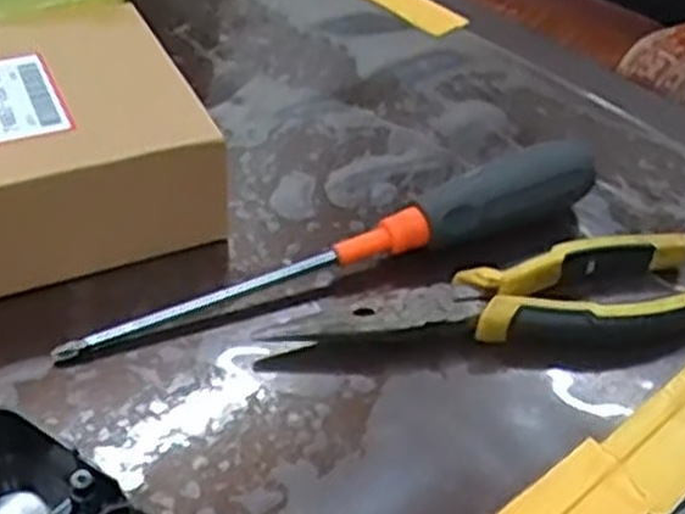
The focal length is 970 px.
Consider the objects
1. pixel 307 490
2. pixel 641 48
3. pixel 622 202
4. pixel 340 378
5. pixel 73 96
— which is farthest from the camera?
pixel 641 48

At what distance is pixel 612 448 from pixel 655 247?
0.355 ft

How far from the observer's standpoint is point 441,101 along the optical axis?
547mm

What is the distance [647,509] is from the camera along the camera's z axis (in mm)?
347

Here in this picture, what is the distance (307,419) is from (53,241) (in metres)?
0.132

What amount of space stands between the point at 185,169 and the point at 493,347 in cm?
14.8

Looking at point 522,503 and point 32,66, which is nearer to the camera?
point 522,503

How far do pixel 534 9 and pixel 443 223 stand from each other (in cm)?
100.2

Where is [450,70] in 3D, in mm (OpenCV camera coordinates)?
(63, -110, 573)

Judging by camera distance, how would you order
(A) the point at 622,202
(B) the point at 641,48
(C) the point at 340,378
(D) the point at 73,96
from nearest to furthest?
(C) the point at 340,378 < (D) the point at 73,96 < (A) the point at 622,202 < (B) the point at 641,48

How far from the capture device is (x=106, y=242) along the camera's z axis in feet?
1.362

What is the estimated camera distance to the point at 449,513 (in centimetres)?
34.0

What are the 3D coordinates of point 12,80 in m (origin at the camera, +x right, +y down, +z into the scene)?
(-0.149, -0.080, 0.438)

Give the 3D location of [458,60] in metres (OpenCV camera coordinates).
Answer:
(0.069, -0.117, 0.580)

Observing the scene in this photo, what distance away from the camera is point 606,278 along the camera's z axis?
0.436 m

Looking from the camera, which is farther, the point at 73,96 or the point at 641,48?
the point at 641,48

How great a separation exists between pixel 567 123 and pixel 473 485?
0.810 ft

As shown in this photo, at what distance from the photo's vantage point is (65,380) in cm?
37.6

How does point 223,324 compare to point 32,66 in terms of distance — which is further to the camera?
point 32,66

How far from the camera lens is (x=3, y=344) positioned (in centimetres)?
39.5

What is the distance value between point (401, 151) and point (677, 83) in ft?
1.241

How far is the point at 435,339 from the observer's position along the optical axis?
0.399 m

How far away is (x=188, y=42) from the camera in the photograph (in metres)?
0.580
